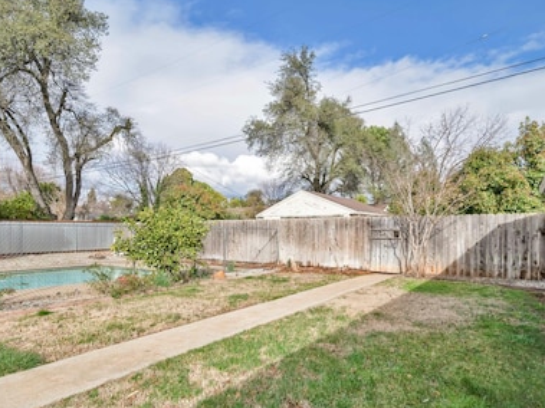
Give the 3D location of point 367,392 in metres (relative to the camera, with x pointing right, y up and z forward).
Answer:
(0.73, -1.46, 2.77)

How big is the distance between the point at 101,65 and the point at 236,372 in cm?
1998

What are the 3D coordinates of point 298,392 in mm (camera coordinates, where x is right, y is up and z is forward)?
(204, -1464, 2809)

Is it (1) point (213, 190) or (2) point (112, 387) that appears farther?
(1) point (213, 190)

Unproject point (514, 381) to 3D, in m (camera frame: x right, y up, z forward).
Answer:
(2.00, -1.47, 2.91)

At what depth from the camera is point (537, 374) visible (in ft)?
10.0

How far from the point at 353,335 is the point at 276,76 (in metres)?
23.8

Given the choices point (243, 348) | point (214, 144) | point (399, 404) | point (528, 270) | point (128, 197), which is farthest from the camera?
point (128, 197)

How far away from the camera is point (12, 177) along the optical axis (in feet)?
107

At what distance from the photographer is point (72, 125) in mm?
21414

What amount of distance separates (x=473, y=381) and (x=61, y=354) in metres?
3.93

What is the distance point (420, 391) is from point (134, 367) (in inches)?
99.1

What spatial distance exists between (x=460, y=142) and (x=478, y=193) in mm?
4649

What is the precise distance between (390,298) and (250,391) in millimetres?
4376

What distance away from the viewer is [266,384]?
9.82ft

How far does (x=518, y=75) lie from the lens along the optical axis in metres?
10.9

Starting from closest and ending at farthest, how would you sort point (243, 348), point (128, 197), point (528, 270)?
point (243, 348)
point (528, 270)
point (128, 197)

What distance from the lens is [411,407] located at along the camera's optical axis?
99.4 inches

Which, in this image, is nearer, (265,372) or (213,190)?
(265,372)

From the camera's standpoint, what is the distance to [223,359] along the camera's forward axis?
141 inches

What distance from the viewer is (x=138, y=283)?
7771mm

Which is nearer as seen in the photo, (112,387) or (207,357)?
(112,387)

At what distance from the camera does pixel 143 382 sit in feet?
10.1
